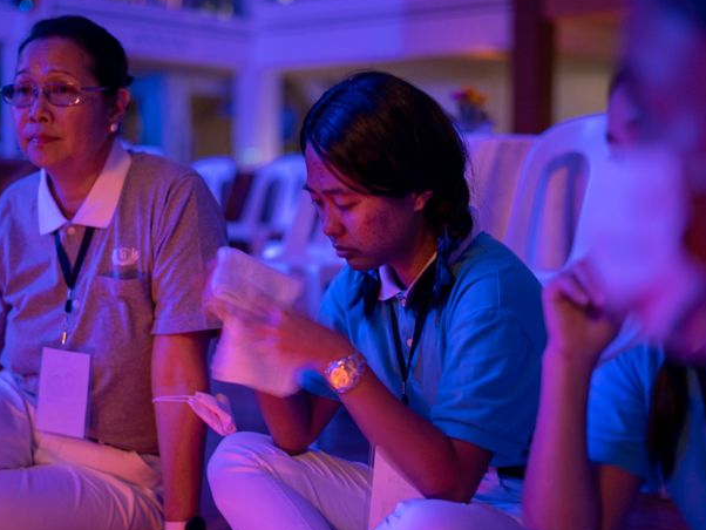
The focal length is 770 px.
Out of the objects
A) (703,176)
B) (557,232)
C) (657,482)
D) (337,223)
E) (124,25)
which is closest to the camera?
(703,176)

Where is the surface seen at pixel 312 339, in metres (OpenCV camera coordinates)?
(-0.05, 0.10, 1.04)

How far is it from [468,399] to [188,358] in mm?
654

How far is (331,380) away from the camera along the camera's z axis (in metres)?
1.03

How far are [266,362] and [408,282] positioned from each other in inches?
10.7

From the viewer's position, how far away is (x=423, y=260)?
1.22m

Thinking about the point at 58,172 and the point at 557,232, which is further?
the point at 557,232

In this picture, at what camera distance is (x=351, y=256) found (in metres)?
1.14

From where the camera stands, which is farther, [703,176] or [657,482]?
[657,482]

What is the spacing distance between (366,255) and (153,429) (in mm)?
712

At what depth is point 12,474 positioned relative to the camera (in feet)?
4.68

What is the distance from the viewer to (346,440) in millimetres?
2440

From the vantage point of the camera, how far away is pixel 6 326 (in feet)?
5.49

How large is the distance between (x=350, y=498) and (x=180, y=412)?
39 centimetres

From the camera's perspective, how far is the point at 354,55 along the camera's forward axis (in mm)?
11037

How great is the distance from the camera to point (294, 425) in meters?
1.32

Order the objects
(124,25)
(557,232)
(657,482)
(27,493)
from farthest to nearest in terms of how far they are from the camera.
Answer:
1. (124,25)
2. (557,232)
3. (27,493)
4. (657,482)

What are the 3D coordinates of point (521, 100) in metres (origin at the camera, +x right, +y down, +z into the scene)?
(1.57, -1.53, 7.22)

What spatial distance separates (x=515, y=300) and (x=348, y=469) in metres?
0.47

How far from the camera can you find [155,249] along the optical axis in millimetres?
1522

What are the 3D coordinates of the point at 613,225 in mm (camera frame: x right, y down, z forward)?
(230, -35, 685)

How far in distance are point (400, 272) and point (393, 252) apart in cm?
8

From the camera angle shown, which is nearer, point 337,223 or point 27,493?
point 337,223
